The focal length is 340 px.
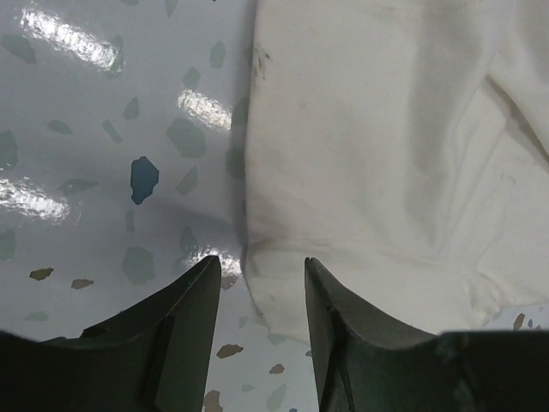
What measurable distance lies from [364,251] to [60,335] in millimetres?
171

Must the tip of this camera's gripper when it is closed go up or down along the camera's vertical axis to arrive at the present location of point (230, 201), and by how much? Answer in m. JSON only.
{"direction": "up", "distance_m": 0.028}

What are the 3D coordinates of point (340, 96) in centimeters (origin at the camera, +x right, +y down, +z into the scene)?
(3.3, -6.1, 18.1)

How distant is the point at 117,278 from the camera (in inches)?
6.25

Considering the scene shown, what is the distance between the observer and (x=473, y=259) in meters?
0.261

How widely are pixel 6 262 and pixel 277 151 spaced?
5.13 inches

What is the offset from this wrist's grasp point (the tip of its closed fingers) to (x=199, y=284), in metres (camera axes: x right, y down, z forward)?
(-0.018, 0.000, -0.038)

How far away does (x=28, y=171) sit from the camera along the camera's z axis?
0.442 feet

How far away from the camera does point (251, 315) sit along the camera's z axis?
193 millimetres

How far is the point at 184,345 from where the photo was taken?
89 mm

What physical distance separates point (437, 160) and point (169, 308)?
0.647ft

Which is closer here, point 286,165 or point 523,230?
point 286,165

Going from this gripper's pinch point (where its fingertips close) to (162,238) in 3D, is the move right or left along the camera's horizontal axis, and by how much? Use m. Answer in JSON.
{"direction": "left", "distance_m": 0.049}

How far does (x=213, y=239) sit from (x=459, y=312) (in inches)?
8.57

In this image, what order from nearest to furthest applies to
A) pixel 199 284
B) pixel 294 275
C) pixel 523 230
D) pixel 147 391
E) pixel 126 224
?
1. pixel 147 391
2. pixel 199 284
3. pixel 126 224
4. pixel 294 275
5. pixel 523 230

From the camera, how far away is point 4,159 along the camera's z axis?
0.131 meters

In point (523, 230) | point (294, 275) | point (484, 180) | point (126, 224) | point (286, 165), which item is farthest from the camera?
point (523, 230)

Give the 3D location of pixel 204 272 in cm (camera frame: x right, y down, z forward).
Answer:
(-2.7, 2.3, 11.8)

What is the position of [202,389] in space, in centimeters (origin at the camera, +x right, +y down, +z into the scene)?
(-2.6, 6.1, 11.3)

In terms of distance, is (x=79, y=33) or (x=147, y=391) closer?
(x=147, y=391)

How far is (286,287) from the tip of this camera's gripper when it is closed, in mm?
56

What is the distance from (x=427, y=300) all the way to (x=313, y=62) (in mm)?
191

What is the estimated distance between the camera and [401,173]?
0.691 feet

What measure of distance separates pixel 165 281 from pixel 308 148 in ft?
0.333

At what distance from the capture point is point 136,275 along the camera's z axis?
6.38 inches

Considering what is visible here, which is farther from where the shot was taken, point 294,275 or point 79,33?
point 294,275

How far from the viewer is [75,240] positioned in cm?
14.8
